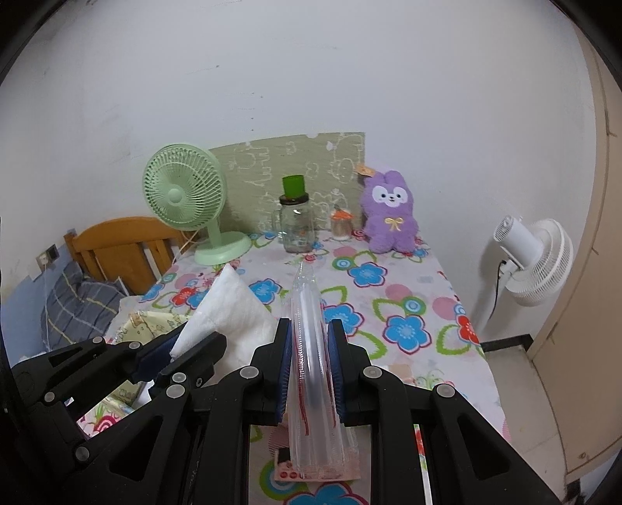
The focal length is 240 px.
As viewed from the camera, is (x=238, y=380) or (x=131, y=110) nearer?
(x=238, y=380)

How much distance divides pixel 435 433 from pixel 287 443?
9.25 inches

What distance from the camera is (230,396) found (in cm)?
6.5

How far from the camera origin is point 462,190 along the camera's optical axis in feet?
1.909

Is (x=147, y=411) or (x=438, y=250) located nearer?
(x=147, y=411)

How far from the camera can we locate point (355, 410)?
6.5 cm

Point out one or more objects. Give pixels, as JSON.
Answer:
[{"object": "clear plastic zip bag", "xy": [309, 330]}, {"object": "white standing fan", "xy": [532, 256]}]

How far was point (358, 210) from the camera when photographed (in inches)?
26.09

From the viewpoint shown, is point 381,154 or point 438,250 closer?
point 381,154

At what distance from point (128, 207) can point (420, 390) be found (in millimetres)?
1013

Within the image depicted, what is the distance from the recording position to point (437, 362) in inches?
11.33

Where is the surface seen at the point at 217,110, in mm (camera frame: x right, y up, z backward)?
(-258, 438, -535)

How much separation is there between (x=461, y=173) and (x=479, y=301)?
529mm

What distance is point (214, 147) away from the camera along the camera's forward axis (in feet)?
1.959

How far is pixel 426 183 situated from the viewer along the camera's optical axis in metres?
0.591

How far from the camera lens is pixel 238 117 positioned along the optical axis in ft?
1.793

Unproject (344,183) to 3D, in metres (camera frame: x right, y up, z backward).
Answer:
(0.097, 0.228, -0.626)

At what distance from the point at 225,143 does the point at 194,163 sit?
8.70 inches
